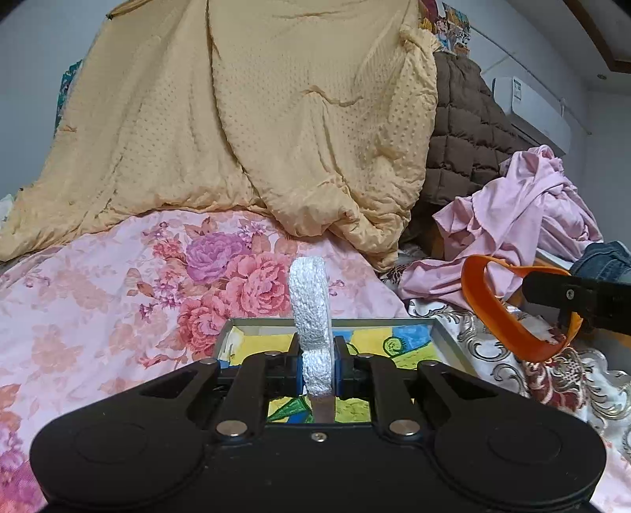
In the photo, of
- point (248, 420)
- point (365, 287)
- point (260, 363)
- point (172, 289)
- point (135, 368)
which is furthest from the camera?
point (365, 287)

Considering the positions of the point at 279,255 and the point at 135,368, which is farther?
the point at 279,255

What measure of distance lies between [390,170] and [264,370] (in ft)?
2.320

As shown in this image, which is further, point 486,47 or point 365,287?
point 486,47

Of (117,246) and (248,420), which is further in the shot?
(117,246)

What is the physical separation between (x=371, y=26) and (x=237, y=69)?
1.881 feet

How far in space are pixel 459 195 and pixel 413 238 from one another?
0.192m

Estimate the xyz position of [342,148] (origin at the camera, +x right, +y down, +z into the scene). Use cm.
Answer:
(6.8, -36.3, 81.0)

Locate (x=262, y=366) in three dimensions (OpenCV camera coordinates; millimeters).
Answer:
(-19, 31, 94)

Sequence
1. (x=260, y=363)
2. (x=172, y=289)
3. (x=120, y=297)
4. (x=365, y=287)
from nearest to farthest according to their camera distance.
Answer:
(x=260, y=363), (x=120, y=297), (x=172, y=289), (x=365, y=287)

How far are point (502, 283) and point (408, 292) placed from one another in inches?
7.68

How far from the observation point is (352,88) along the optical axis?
32.76 inches

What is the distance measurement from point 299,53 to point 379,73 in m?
0.295

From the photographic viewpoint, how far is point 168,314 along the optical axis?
44.6cm

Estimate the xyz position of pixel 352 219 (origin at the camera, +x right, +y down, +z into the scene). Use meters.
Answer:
(0.074, -0.117, 0.642)

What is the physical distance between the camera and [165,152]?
2.065 ft

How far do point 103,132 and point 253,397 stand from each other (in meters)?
0.957

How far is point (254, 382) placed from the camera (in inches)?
3.24

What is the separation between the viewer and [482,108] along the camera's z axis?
724 millimetres

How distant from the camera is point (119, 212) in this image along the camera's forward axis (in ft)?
1.797

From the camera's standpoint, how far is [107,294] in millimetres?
401

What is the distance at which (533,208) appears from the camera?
48.3cm

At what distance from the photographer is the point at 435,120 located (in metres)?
0.669
